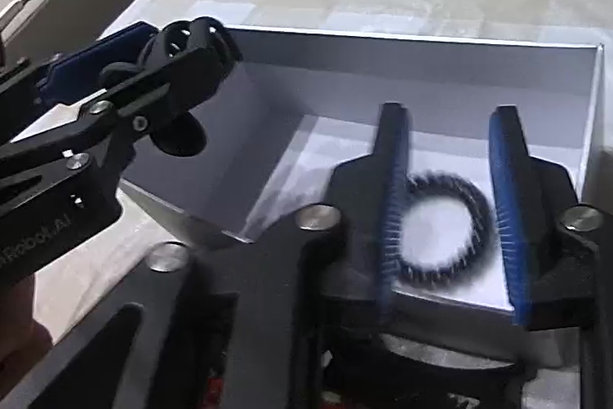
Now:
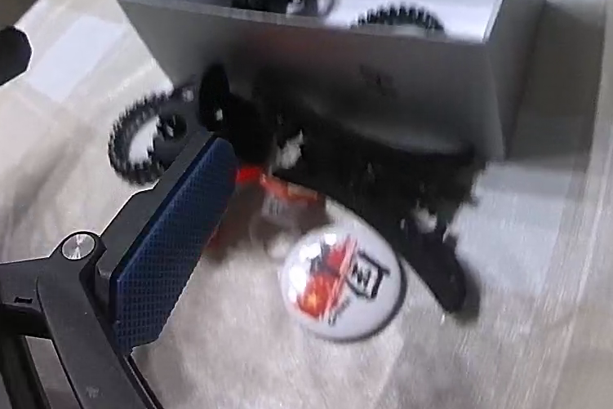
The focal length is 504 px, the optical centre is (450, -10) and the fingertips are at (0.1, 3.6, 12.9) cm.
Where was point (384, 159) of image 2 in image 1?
[428, 380]
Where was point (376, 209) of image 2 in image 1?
out of view
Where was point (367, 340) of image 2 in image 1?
out of view
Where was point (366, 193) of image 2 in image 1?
out of view
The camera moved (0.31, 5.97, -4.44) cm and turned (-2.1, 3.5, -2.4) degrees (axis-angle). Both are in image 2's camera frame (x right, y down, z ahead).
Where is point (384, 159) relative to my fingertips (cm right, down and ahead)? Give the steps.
In image 1: (428, 380)
Lens distortion: too large to triangulate
Depth ≈ 17.3 cm
Right of the camera ≈ -2.3 cm
Down from the camera ≈ 6.1 cm
From the fingertips = (right, down, depth) - fingertips = (-2.3, 6.1, 17.3) - (0.1, 3.6, 12.9) = (-2.4, 2.5, 4.4) cm
Between the fingers? no
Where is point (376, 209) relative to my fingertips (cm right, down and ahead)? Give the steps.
In image 1: out of view, so can't triangulate
Depth ≈ 16.4 cm
Right of the camera ≈ -2.6 cm
Down from the camera ≈ 7.7 cm
From the fingertips = (right, down, depth) - fingertips = (-2.6, 7.7, 16.4) - (0.1, 3.6, 12.9) = (-2.7, 4.1, 3.5) cm
Between the fingers? no
